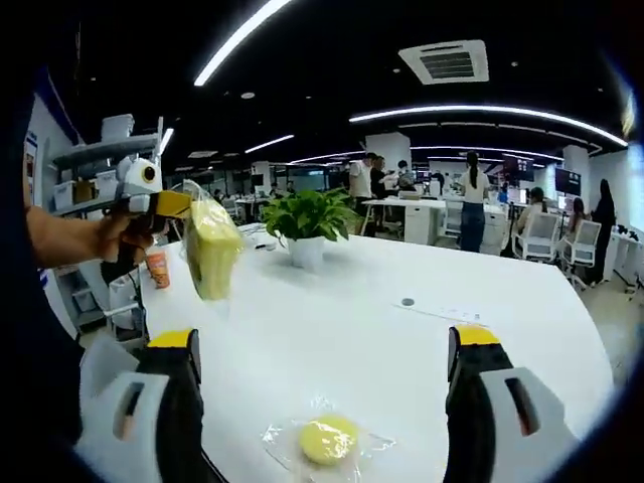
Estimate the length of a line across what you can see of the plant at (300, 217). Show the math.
True size: about 35.3 cm
Endpoints: (265, 220), (354, 213)
Apparent size = sqrt((354 - 265)^2 + (220 - 213)^2) = 89 px
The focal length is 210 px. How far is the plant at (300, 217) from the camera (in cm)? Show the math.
Depth = focal length * true size / apparent size = 210 * 35.3 / 89 = 83.3 cm
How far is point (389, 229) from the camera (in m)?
4.022
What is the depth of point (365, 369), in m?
0.334
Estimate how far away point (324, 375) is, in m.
0.328
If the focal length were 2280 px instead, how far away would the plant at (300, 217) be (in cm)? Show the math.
Depth = focal length * true size / apparent size = 2280 * 35.3 / 89 = 904.3 cm
